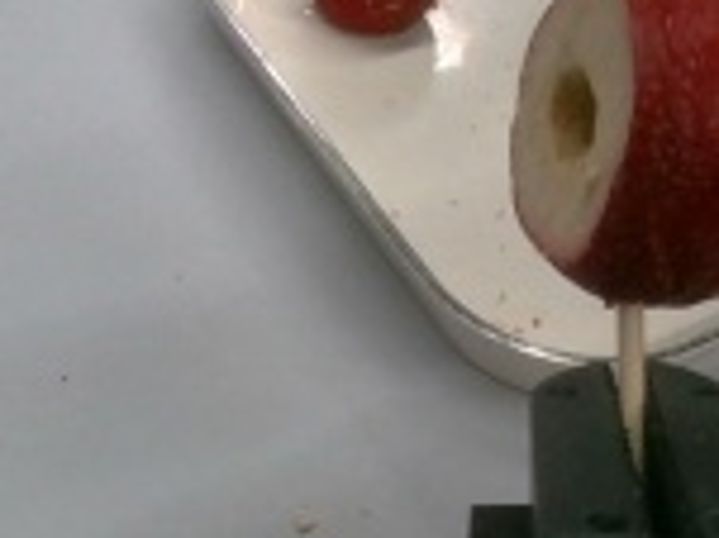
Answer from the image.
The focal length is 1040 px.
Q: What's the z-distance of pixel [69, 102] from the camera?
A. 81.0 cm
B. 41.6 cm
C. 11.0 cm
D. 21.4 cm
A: D. 21.4 cm
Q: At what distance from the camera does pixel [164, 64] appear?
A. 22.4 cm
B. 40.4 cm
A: A. 22.4 cm
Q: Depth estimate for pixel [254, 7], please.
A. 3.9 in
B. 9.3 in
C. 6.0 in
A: B. 9.3 in
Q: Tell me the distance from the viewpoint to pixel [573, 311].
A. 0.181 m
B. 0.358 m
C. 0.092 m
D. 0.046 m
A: A. 0.181 m
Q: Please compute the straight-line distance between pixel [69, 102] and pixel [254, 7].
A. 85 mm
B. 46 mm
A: B. 46 mm
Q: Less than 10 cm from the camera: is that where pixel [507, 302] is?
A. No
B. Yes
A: A. No
